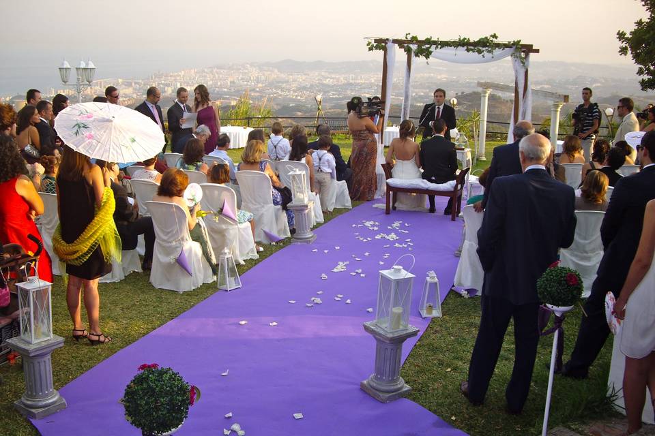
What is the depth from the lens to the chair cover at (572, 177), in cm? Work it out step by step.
Edges: (574, 163), (574, 189)
Real size across the view: about 36.3 cm
Size in the image = 189 - 163 = 26 px
Focal length: about 590 px
Distance from the camera = focal length * real size / size in the image = 590 * 36.3 / 26 = 823.7 cm
